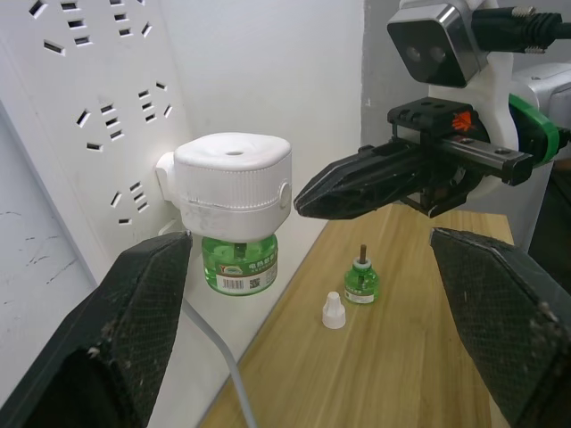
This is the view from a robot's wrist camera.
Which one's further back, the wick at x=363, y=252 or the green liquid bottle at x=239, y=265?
the wick
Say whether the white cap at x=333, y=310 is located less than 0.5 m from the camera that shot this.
yes
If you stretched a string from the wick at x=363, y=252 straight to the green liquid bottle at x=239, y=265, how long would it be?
around 0.261 m
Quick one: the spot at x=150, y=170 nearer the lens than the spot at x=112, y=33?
no
